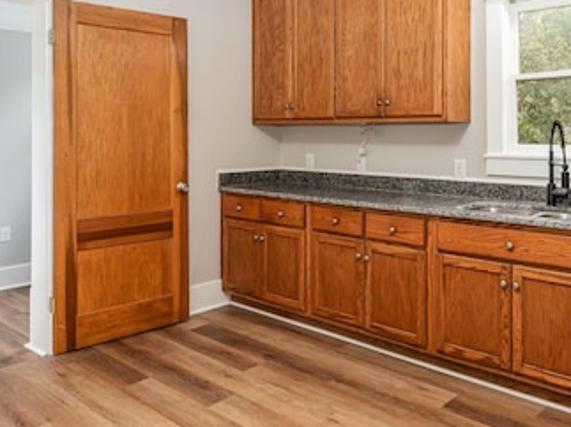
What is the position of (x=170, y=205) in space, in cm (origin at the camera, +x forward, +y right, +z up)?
(398, -76, 7)

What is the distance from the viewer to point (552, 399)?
2.69 m

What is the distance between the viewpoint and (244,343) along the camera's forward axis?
12.0 ft

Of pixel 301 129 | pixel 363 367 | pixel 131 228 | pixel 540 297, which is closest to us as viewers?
pixel 540 297

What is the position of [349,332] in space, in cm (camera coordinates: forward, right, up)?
(364, 41, -74)

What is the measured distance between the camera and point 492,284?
2781 mm

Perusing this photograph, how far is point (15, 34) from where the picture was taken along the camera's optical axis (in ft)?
17.2

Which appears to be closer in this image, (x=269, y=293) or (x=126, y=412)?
(x=126, y=412)

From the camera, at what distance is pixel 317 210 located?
3.65m

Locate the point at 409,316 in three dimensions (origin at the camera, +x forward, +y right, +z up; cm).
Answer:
(320, 70, -57)

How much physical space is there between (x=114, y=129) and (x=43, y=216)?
2.16 ft

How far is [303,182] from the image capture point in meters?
4.61

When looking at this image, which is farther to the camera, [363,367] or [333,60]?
[333,60]

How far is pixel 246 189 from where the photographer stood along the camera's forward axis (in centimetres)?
421

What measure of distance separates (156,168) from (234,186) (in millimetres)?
737

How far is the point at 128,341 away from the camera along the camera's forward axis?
3.79m

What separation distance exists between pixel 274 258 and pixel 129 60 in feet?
5.28

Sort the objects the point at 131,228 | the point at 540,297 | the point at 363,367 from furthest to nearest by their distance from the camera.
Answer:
1. the point at 131,228
2. the point at 363,367
3. the point at 540,297

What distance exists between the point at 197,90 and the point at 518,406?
2.92 metres

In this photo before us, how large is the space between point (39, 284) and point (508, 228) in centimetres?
275

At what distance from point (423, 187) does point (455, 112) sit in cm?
62

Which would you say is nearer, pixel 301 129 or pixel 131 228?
pixel 131 228

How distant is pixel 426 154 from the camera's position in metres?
3.76
